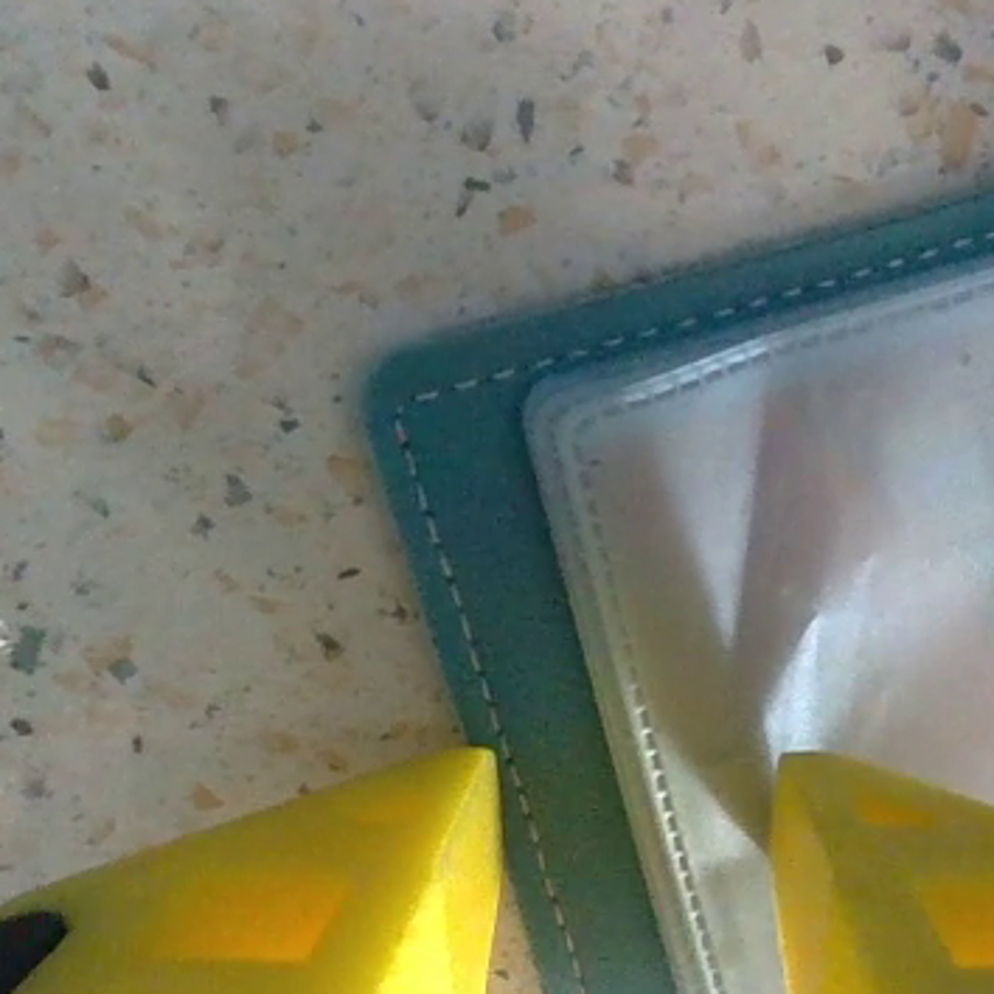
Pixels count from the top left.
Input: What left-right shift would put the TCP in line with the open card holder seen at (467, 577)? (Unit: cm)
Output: Left: 1.4 cm
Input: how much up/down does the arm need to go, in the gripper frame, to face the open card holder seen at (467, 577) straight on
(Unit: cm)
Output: Up: 1.8 cm
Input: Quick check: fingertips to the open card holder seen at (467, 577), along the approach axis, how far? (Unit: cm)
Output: 0.8 cm
